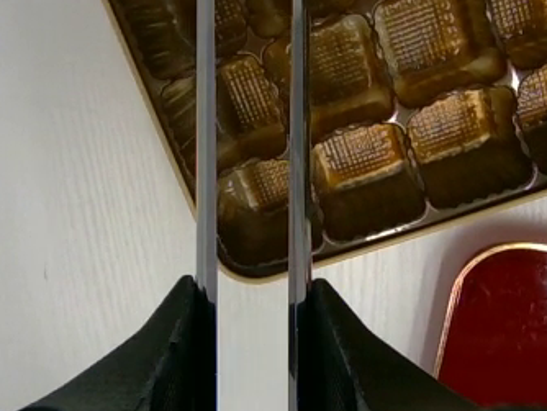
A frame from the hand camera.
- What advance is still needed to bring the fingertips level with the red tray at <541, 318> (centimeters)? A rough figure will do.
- 8 cm from the fingertips.
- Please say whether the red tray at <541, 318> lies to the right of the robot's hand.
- Yes
